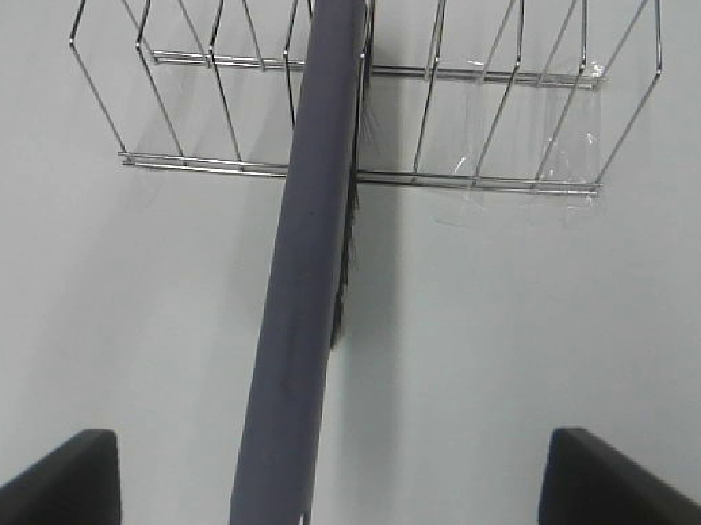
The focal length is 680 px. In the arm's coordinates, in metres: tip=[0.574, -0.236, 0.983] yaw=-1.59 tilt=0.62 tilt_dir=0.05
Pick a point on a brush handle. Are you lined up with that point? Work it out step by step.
Brush handle: pixel (271, 499)
Spot straight below the gripper: (341, 479)
Gap right in the picture ≈ -0.023 m
Gap up in the picture ≈ -0.007 m
Picture right, in the arm's axes = (cos(yaw), sin(yaw)) = (cos(-1.59), sin(-1.59)) = (-0.019, -1.000)
Picture up, in the arm's axes = (-sin(yaw), cos(yaw)) = (1.000, -0.019)
Move = gap right × picture right + gap up × picture up = -0.023 × (-0.019, -1.000) + (-0.007) × (1.000, -0.019) = (-0.007, 0.023) m
New position = tip + move = (0.574, -0.236) + (-0.007, 0.023) = (0.567, -0.213) m
Length of the move = √((-0.007)² + 0.023²) = 0.024 m
Lined up (within 0.02 m)? 0.024 ≥ 0.02, so no
